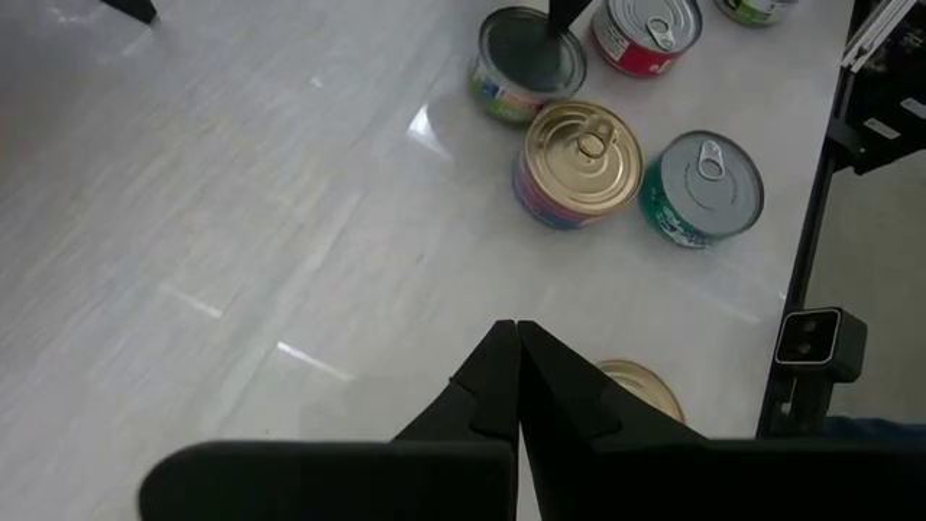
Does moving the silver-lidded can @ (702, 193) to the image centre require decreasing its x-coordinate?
yes
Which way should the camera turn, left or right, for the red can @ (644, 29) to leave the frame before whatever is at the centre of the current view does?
left
